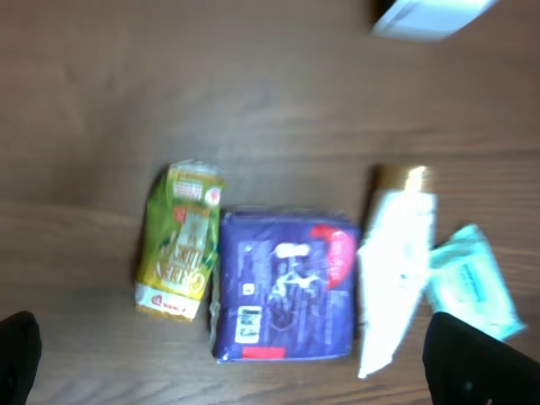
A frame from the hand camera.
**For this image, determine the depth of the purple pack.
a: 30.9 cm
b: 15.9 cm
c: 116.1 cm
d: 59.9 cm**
a: 30.9 cm

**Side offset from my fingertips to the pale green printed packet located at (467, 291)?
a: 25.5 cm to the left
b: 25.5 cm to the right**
b: 25.5 cm to the right

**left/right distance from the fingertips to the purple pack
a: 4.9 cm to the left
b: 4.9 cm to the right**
b: 4.9 cm to the right

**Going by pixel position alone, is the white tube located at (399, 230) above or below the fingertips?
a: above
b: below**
a: above

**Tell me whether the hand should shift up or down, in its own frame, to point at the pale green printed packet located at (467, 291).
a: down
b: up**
a: down

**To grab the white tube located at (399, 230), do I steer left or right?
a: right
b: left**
a: right

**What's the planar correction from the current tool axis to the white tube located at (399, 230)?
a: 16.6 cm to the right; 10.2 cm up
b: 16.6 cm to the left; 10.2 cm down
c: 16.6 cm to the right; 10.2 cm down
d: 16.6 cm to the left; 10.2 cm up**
c: 16.6 cm to the right; 10.2 cm down

